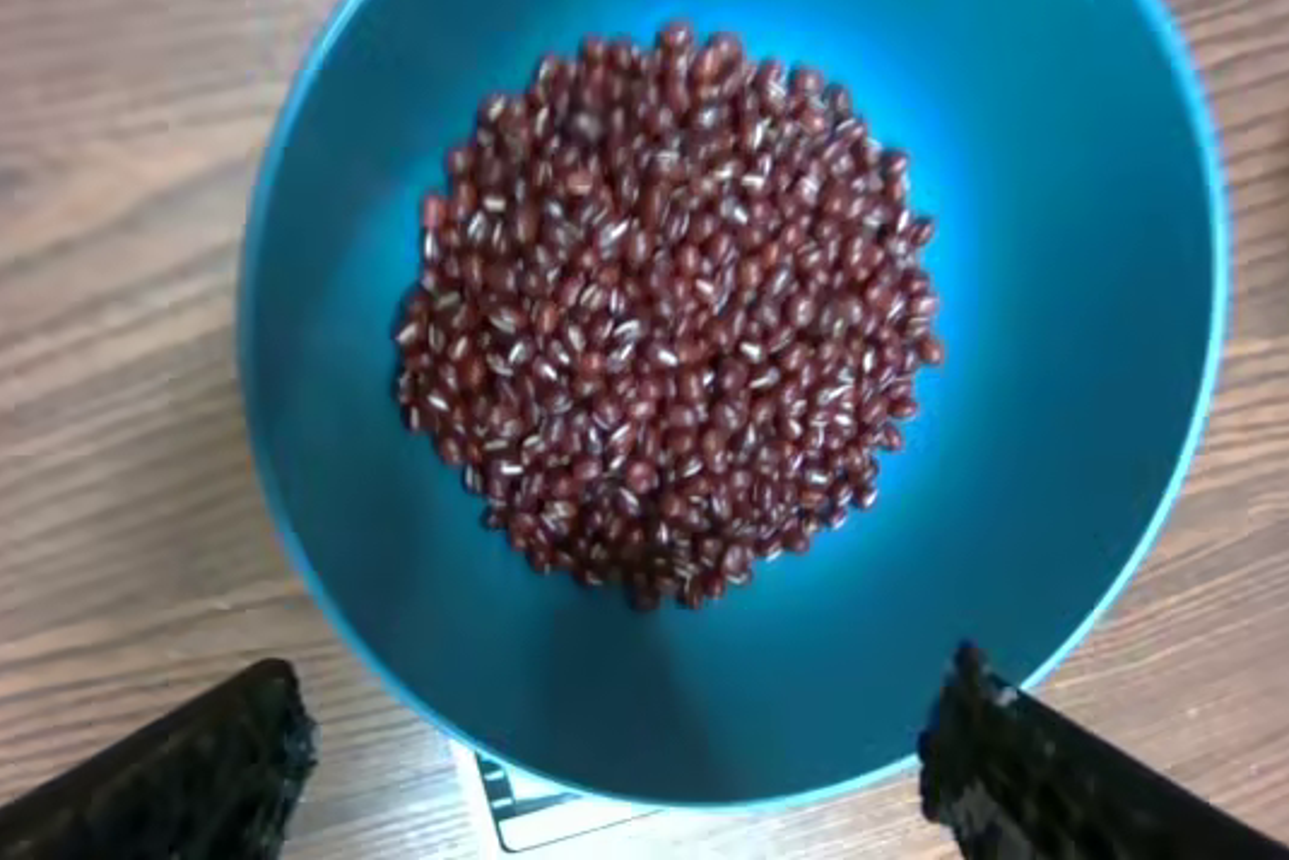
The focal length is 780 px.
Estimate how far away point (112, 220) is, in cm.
19.6
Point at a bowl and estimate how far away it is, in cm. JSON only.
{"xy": [736, 704], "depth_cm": 18.4}
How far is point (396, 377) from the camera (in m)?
0.193
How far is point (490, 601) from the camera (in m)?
0.188
